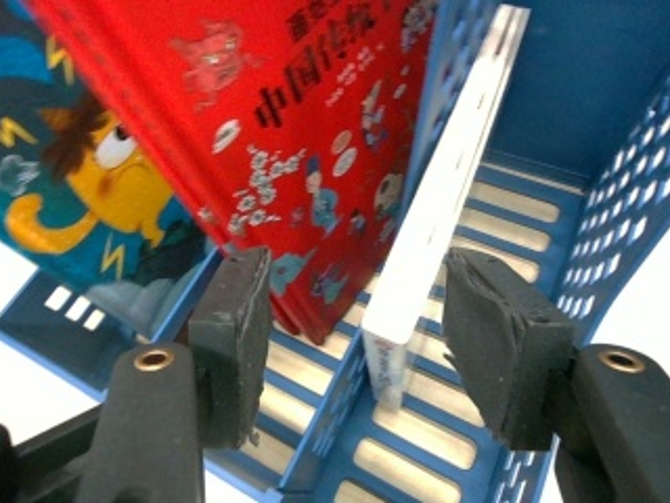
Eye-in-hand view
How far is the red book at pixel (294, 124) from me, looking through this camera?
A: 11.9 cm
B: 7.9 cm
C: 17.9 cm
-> C: 17.9 cm
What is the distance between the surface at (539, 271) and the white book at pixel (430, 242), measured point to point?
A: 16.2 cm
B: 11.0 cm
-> A: 16.2 cm
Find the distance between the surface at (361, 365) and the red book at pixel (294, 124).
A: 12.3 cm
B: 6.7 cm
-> A: 12.3 cm
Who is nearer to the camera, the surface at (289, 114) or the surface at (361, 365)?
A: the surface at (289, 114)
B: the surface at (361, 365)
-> A: the surface at (289, 114)
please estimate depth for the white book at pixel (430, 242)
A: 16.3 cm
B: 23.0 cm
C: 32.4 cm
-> A: 16.3 cm
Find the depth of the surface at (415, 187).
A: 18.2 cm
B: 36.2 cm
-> A: 18.2 cm
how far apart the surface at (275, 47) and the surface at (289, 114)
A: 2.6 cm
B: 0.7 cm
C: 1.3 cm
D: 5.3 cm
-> A: 2.6 cm
